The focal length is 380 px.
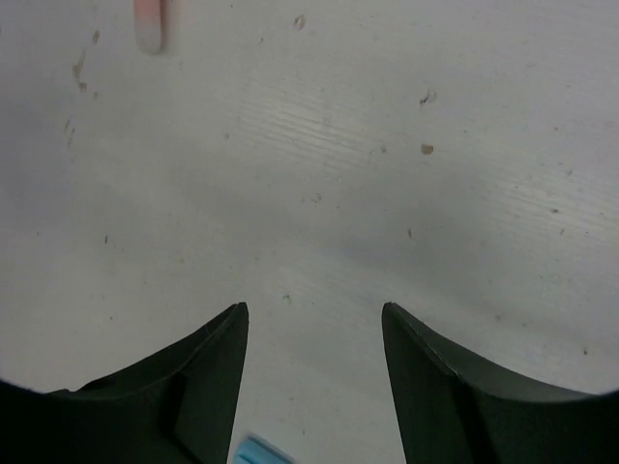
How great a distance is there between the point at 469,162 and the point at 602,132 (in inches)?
2.39

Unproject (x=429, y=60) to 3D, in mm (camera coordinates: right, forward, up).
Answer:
(61, 203, 96)

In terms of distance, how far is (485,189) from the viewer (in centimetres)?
20.1

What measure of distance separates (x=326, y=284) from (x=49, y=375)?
0.930ft

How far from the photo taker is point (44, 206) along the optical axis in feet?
1.038

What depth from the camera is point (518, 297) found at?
201 millimetres

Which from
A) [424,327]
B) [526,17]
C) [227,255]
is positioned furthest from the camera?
[227,255]

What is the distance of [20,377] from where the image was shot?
353 mm

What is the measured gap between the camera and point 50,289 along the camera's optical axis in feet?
1.068

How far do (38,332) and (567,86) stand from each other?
1.422ft

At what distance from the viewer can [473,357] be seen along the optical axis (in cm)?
9.4

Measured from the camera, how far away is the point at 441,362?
0.089 metres

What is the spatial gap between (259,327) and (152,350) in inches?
3.91

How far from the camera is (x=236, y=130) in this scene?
0.810 ft

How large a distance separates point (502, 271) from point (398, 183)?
0.073 meters

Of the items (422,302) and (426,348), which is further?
(422,302)

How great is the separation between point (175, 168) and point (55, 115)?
0.124m

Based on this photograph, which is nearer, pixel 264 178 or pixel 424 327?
pixel 424 327

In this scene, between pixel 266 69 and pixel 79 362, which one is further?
pixel 79 362

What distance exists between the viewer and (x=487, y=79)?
19.5 cm

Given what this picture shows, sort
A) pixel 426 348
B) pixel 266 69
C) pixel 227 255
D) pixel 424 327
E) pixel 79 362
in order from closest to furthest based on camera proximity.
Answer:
1. pixel 426 348
2. pixel 424 327
3. pixel 266 69
4. pixel 227 255
5. pixel 79 362

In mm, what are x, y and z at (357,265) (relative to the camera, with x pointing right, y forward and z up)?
(24, 230, -16)

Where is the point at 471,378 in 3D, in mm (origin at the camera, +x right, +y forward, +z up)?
(32, 79, -29)
